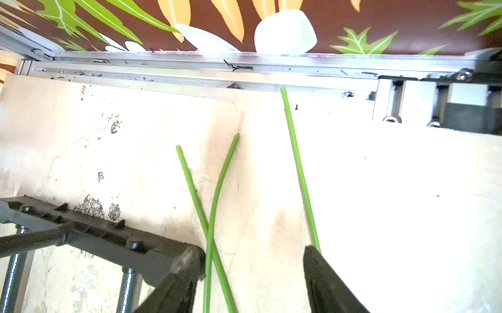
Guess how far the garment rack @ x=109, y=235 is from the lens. About 0.17m.
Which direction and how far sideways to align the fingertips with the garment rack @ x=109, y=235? Left 0.14m.
